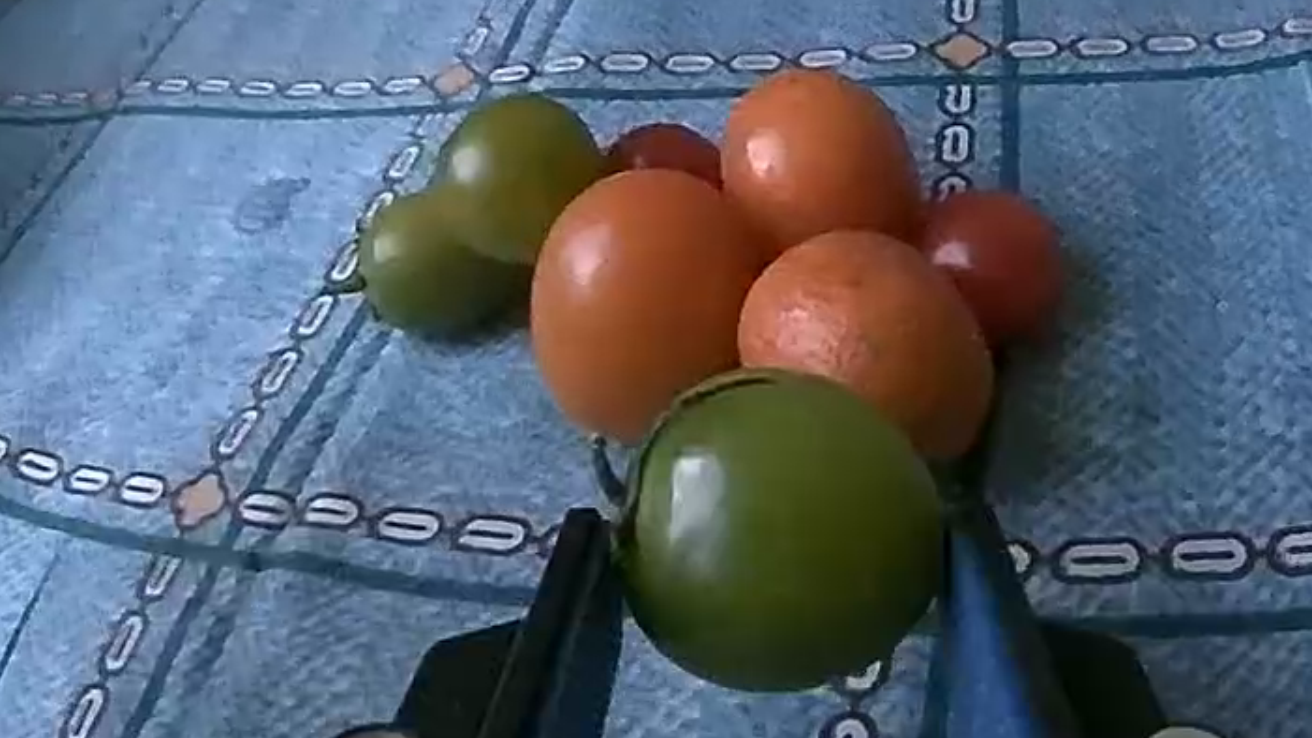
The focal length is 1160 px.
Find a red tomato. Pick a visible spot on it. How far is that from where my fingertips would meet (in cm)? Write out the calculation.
Where the fingertips would meet: pixel (789, 565), depth ≈ 12.9 cm
Red tomato: pixel (992, 238), depth ≈ 18.3 cm
Ahead = object depth - fingertip depth = 18.3 - 12.9 = 5.4 cm
Right of the fingertips ≈ 3.3 cm
Down from the fingertips ≈ -3.8 cm
Distance = √(ahead² + right² + down²) = √(5.4² + 3.3² + (-3.8)²) = 7.4 cm
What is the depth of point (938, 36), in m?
0.26
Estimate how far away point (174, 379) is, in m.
0.22
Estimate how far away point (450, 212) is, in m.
0.20
